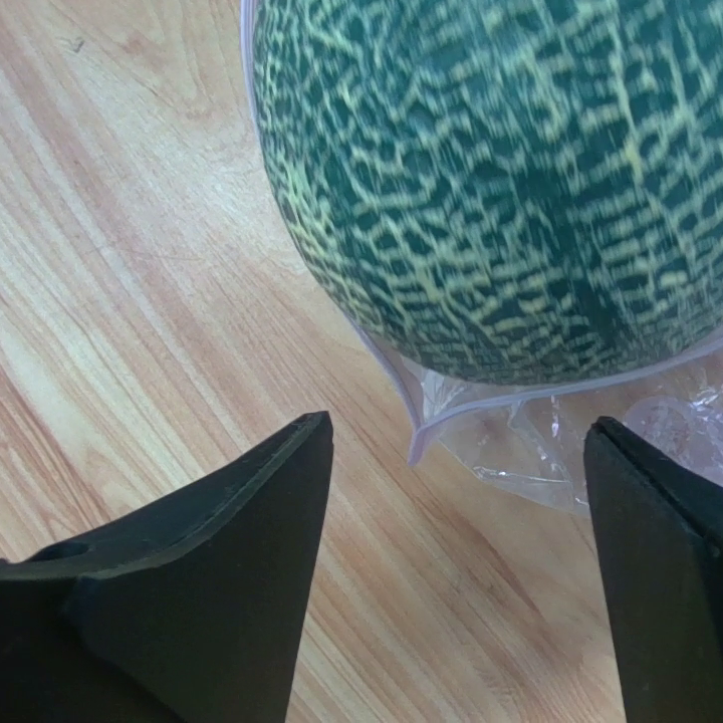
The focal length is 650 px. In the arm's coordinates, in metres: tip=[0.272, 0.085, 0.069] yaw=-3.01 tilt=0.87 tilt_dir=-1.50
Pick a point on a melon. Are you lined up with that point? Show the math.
Melon: at (561, 166)
Going straight down, the gripper lands at: (443, 410)
Offset right in the image: about 0.012 m
Offset up in the image: about 0.044 m
Image right, in the arm's axes = (cos(yaw), sin(yaw)) = (cos(-3.01), sin(-3.01)) = (-0.991, -0.131)
Image up, in the arm's axes = (-sin(yaw), cos(yaw)) = (0.131, -0.991)
Move = offset right * image right + offset up * image up = 0.012 * (-0.991, -0.131) + 0.044 * (0.131, -0.991) = (-0.006, -0.045) m
New position = tip + move = (0.272, 0.085) + (-0.006, -0.045) = (0.266, 0.040) m
Distance to move = sqrt((-0.006)^2 + (-0.045)^2) = 0.045 m
Lined up (within 0.02 m)? 0.045 >= 0.02, so no
